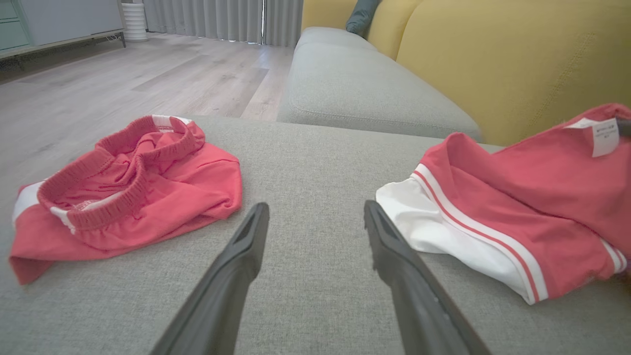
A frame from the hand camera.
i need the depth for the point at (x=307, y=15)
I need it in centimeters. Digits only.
245
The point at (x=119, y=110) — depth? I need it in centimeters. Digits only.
121
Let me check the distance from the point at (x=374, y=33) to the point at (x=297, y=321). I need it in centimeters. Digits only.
228
